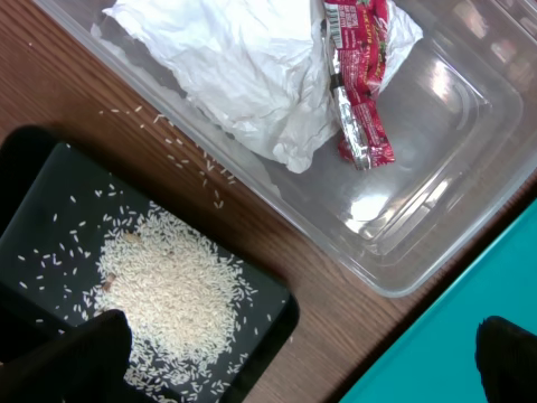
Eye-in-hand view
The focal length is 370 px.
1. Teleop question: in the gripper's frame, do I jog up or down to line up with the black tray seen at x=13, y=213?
In gripper coordinates, the vertical direction toward the black tray seen at x=13, y=213 is down.
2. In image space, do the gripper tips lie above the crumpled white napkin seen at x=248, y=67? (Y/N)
N.
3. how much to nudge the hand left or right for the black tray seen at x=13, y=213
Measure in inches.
10.2 inches to the left, roughly.
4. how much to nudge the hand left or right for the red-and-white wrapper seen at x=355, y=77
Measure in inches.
1.4 inches to the right, roughly.
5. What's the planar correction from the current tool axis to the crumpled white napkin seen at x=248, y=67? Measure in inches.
Go 1.7 inches to the left and 1.7 inches up.
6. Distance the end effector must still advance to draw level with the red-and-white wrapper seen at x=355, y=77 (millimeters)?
207 millimeters from the fingertips.
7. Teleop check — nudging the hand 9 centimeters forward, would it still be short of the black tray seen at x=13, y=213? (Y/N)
Y
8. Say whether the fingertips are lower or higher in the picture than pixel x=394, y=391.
In the picture, the fingertips appear higher than pixel x=394, y=391.
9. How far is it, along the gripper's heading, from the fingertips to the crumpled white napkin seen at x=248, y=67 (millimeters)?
It's 223 millimeters.
